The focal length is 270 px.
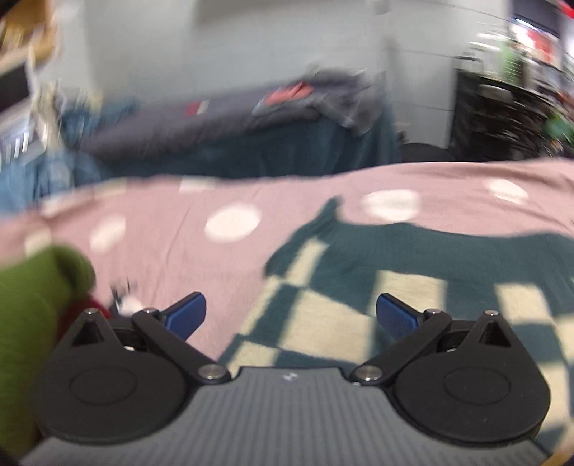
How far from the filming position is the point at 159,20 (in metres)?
1.147

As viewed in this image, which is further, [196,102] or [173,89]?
[173,89]

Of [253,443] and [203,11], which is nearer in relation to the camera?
[253,443]

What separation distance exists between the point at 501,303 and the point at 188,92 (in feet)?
5.866

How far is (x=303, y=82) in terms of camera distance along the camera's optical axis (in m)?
0.723

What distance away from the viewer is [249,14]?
41.33 inches

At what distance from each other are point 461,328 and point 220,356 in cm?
16.3

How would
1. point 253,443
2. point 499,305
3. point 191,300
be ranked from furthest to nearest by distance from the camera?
point 499,305 > point 191,300 > point 253,443

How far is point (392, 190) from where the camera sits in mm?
325

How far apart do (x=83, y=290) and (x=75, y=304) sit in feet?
0.051

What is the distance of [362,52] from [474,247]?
1.214 m

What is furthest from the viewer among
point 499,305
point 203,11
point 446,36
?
point 203,11

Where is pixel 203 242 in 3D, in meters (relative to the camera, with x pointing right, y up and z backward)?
(-0.096, -0.013, -0.291)

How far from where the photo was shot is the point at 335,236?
0.272 meters

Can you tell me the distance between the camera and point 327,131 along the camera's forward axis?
2.281 feet

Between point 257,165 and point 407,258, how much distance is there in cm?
66.3

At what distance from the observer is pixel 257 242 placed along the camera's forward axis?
11.08 inches

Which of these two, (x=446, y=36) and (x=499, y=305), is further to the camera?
(x=446, y=36)

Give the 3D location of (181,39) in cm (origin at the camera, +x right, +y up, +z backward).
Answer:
(-65.4, 117.8, -122.0)

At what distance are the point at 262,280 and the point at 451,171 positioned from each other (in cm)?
31.9

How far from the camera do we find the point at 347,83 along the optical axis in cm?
70.8

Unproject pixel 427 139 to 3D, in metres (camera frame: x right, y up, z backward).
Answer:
(0.724, 0.480, -1.191)

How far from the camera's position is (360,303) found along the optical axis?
0.203 m
